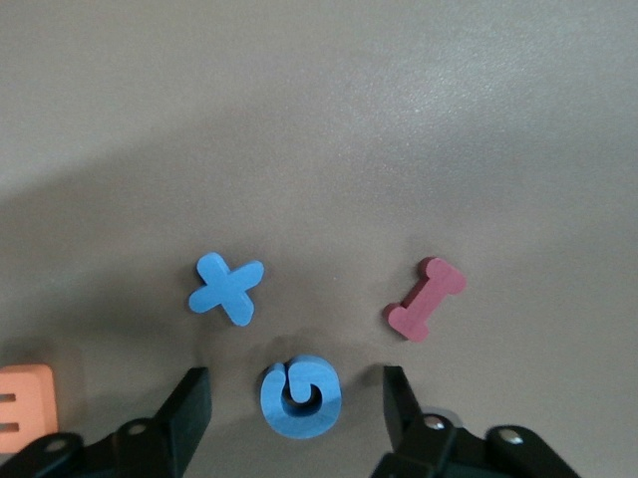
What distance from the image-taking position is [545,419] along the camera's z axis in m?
0.163

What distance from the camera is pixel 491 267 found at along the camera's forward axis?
156mm

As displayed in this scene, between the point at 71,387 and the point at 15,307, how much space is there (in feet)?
0.128

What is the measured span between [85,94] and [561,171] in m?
0.188

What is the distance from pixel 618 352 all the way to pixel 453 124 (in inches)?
4.67

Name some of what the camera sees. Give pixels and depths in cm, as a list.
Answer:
- curled blue letter [301, 395]: 15.0 cm

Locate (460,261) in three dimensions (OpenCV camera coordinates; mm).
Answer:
(56, 8, 155)

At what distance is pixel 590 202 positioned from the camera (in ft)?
0.508

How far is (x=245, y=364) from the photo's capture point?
0.156 meters

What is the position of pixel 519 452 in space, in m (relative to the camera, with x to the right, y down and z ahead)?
(0.049, 0.053, 0.094)

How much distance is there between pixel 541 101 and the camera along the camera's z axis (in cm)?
15.0

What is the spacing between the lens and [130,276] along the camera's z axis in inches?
5.96

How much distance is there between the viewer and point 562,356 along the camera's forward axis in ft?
0.526

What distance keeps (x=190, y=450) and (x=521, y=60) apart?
0.189 metres

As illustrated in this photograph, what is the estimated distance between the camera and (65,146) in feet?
0.479
